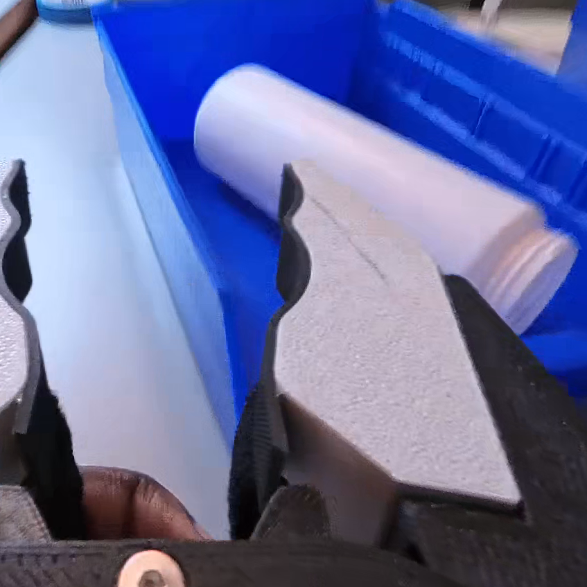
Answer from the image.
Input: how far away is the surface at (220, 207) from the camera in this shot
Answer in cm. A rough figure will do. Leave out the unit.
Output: 36
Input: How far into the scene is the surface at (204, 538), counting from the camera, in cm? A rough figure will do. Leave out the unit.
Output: 21
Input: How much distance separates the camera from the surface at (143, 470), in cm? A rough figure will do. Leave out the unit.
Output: 23
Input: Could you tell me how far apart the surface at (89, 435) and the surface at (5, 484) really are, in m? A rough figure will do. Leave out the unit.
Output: 0.17
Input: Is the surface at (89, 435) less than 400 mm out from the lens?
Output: yes
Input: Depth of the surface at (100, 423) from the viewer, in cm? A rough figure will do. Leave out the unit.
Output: 24
